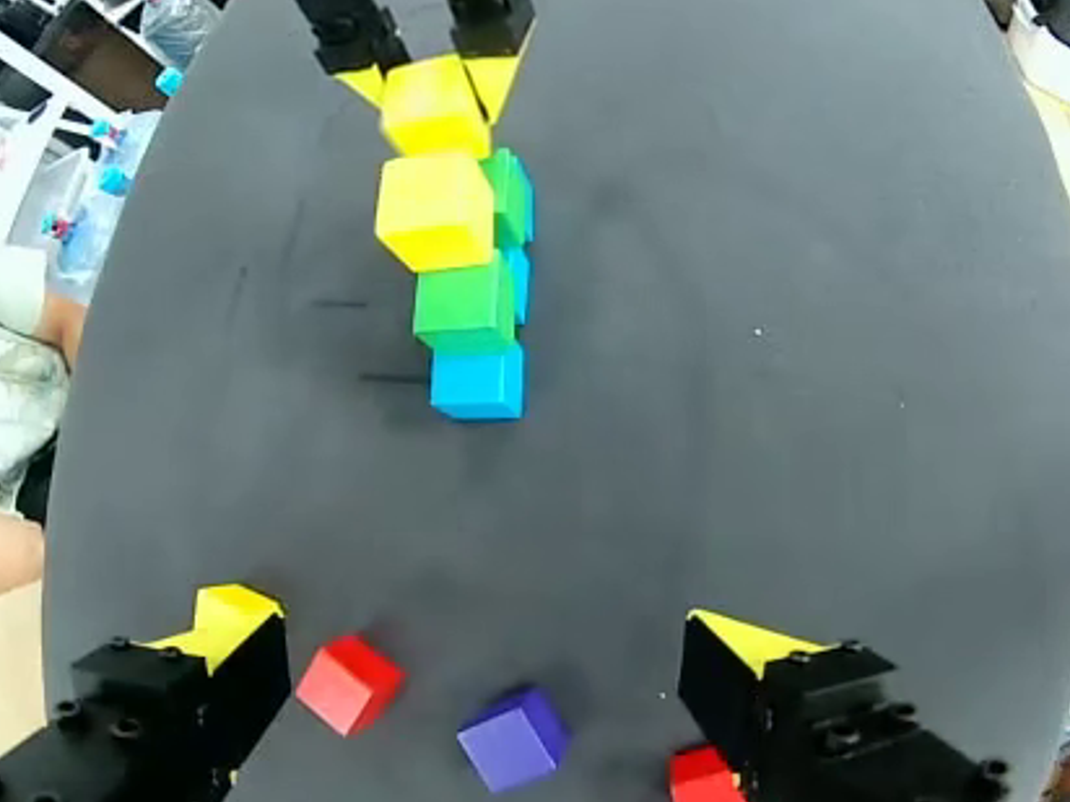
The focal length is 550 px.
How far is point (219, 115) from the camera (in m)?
0.346
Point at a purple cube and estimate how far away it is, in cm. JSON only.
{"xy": [518, 738], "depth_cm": 17.7}
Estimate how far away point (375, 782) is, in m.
0.218
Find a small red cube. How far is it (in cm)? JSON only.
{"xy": [349, 681], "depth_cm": 20.2}
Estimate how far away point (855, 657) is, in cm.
6.8
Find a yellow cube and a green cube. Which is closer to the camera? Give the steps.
Yellow cube: at (432, 198), depth ≈ 16.0 cm
Green cube: at (466, 304), depth ≈ 18.1 cm
Compare the depths: 16.0 < 18.1
Closer: yellow cube
